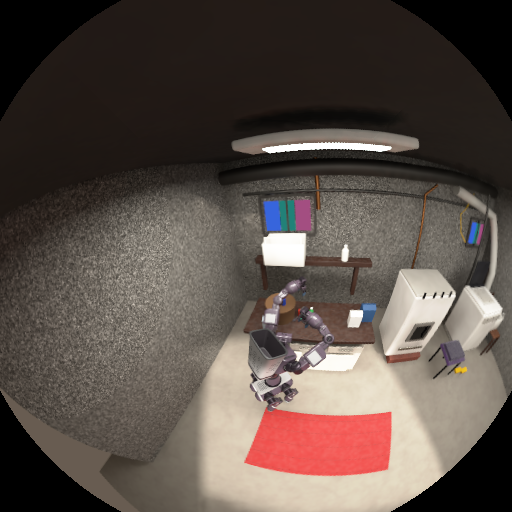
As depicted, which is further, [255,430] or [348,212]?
[348,212]

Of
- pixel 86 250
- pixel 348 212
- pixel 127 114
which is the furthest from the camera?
pixel 348 212

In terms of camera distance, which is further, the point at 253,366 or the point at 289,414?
the point at 289,414

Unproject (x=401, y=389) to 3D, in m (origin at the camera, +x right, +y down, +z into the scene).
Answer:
(2.138, 1.962, 1.357)

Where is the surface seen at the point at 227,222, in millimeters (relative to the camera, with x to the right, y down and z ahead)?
(-497, -584, 2974)

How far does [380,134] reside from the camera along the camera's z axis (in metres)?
0.52

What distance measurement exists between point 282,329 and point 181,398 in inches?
69.04

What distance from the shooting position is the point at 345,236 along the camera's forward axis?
2.61 meters

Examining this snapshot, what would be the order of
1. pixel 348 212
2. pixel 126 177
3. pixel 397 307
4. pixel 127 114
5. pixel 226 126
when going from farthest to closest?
pixel 348 212, pixel 397 307, pixel 126 177, pixel 226 126, pixel 127 114

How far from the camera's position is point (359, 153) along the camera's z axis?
1950 millimetres

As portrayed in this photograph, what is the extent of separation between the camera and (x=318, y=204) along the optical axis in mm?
2426

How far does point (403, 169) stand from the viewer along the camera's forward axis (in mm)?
1581

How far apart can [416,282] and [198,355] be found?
10.388ft

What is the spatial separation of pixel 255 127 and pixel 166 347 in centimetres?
225.2

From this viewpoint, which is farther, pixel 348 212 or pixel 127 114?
pixel 348 212

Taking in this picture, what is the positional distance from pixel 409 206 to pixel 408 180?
429 mm

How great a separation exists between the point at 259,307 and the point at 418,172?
121.94 inches

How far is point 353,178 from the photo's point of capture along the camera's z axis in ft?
7.10

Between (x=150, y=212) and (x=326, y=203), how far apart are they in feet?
7.89

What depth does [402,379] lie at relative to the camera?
1.49 m

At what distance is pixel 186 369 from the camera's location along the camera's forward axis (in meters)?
1.89

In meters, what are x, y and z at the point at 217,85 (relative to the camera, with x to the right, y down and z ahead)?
(-0.122, -0.539, 0.352)

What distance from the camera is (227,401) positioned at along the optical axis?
6.119ft
